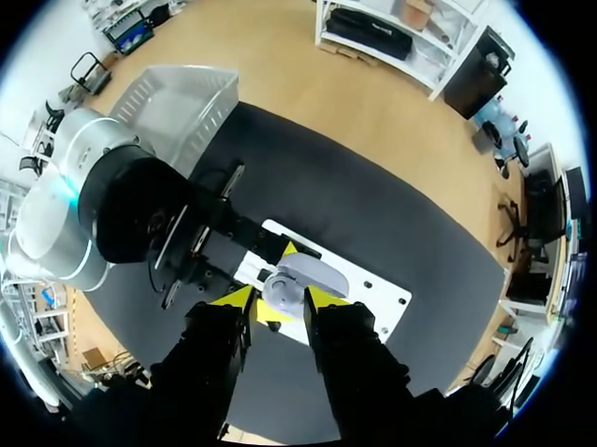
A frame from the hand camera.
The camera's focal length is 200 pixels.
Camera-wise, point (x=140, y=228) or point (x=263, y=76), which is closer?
Point (x=140, y=228) sits closer.
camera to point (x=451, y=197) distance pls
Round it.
1.12m or so.
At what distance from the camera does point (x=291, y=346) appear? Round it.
That's 0.30m.
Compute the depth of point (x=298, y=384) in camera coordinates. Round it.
Approximately 0.29m.
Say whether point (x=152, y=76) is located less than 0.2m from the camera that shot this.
no
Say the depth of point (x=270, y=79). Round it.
Close to 1.19m.
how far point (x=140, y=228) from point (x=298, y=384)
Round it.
The distance is about 0.38m.
